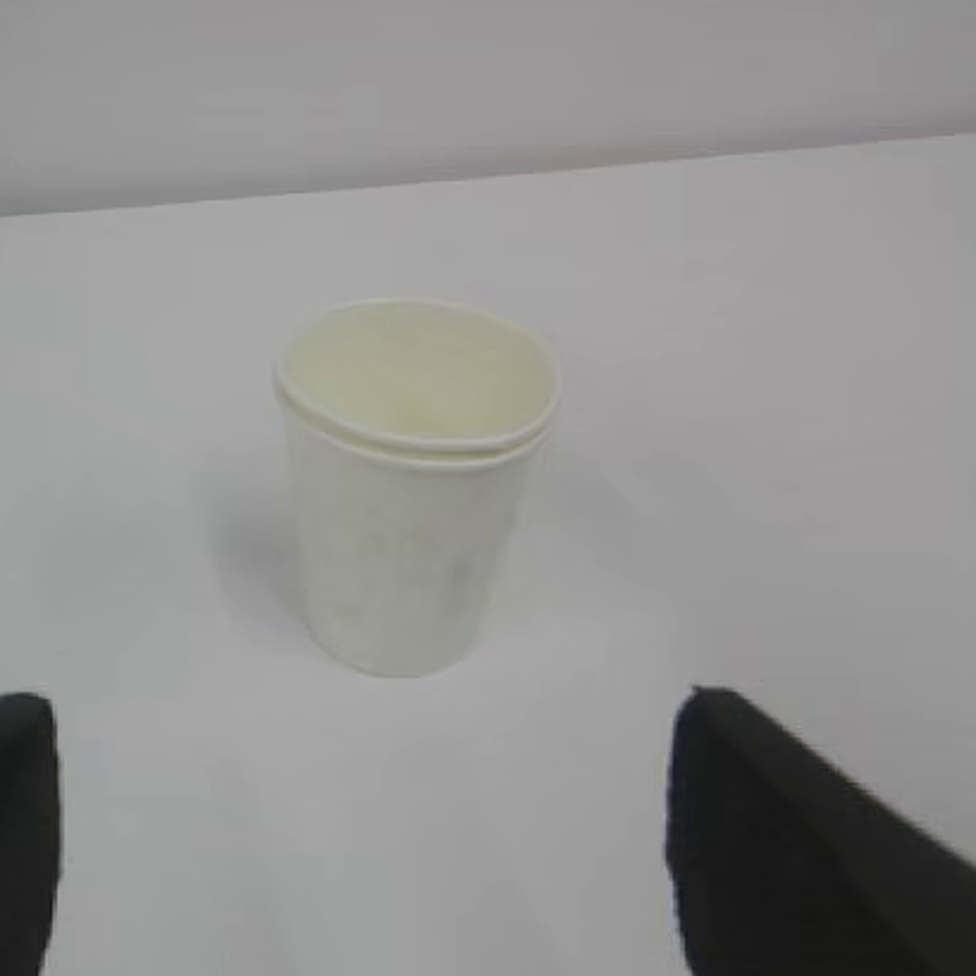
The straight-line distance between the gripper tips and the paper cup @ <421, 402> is 22.6 cm.
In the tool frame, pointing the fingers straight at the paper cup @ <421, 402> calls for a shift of 1.9 cm right and 3.1 cm down.
